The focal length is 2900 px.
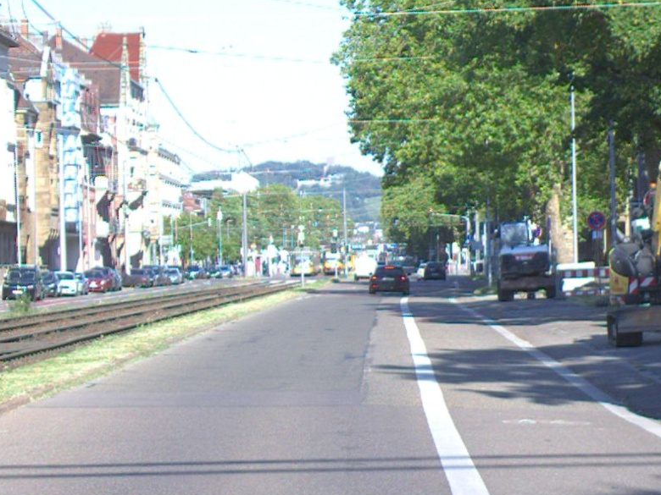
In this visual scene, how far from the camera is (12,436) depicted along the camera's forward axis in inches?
1043

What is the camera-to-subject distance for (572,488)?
2065 cm

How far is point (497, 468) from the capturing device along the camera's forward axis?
22.5m

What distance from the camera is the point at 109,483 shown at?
21.0m

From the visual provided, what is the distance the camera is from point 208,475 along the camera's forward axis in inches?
858

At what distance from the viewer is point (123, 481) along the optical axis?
2121cm

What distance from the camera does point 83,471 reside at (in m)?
22.2

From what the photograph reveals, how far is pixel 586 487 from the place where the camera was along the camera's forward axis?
2042 cm
